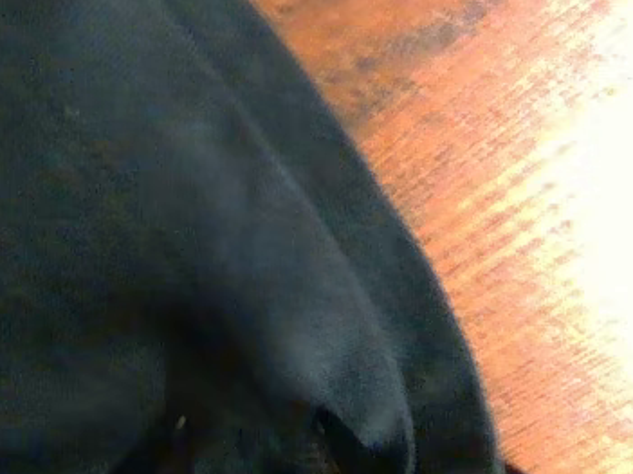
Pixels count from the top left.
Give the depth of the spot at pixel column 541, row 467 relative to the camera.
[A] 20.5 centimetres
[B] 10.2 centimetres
[B]
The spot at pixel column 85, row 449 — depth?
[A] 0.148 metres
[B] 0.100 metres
[B]
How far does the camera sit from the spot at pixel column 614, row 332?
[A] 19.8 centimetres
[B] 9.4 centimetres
[B]
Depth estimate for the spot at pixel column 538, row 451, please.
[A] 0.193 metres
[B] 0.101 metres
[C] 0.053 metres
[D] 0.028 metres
[B]
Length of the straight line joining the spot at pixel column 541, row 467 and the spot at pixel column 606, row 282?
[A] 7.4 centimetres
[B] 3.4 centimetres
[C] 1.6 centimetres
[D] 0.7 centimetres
[B]
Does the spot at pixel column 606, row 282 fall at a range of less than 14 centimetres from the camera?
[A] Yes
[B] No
[A]
